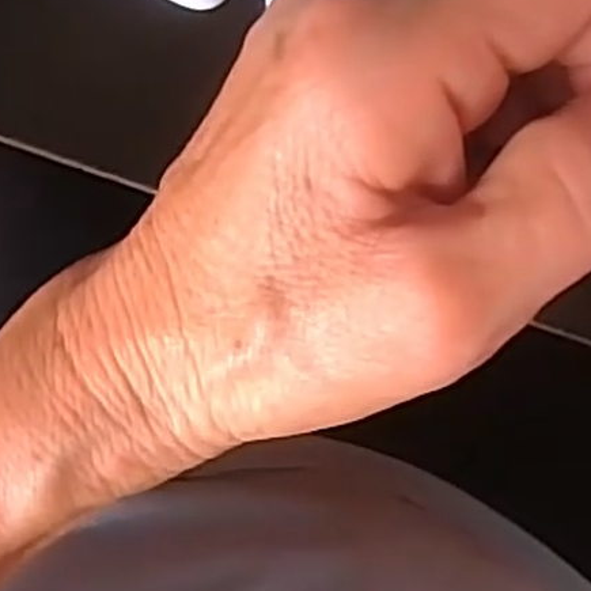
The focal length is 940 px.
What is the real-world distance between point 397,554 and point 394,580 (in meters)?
0.013

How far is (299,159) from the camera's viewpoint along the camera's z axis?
0.147m

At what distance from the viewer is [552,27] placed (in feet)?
0.484

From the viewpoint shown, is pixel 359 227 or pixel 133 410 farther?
pixel 133 410

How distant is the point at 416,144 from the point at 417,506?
0.233 m

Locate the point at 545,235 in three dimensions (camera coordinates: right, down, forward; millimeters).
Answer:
(37, -9, 145)

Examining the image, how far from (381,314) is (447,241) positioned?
15 millimetres

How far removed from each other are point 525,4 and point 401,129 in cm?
2.7

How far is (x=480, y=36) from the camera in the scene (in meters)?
0.142

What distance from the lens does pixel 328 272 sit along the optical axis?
0.150 metres

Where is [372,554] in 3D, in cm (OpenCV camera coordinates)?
(2.3, 8.0, 31.2)

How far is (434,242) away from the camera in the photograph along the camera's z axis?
0.144m

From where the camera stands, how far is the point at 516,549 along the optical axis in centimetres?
37.2

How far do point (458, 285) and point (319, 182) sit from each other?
0.085 feet

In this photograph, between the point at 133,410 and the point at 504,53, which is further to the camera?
the point at 133,410

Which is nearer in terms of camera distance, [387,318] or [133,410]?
[387,318]

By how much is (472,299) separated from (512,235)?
11 mm

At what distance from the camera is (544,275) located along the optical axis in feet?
0.481

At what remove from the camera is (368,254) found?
5.76 inches

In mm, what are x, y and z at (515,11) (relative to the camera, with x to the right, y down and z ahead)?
(33, -43, 143)

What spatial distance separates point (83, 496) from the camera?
175mm
